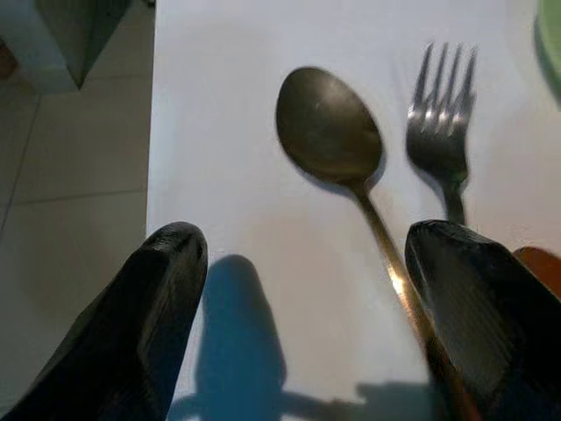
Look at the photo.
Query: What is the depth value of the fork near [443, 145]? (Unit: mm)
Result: 137mm
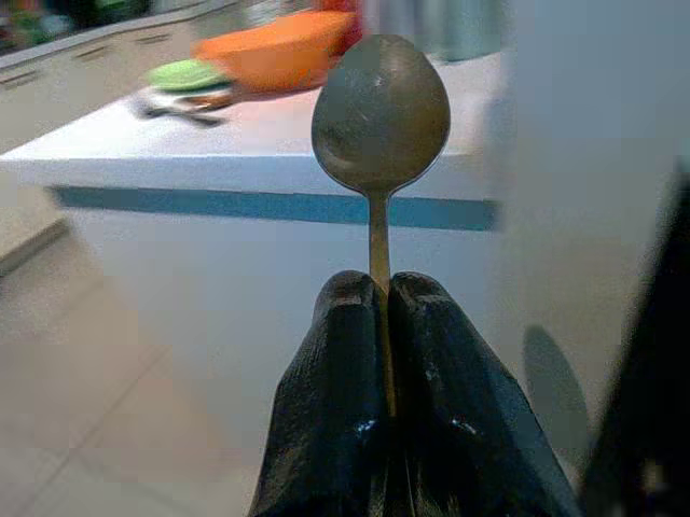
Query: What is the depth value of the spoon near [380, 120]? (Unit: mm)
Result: 125mm
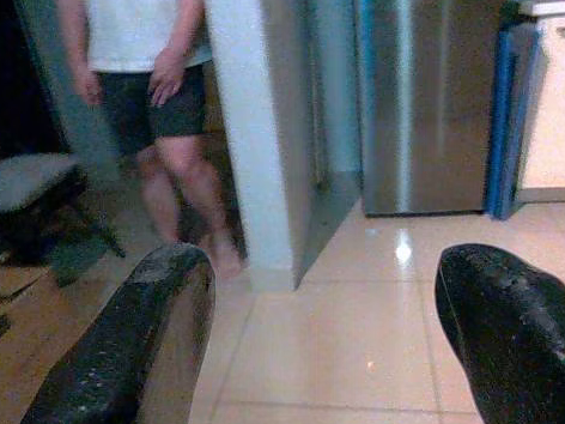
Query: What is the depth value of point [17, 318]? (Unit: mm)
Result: 1052mm
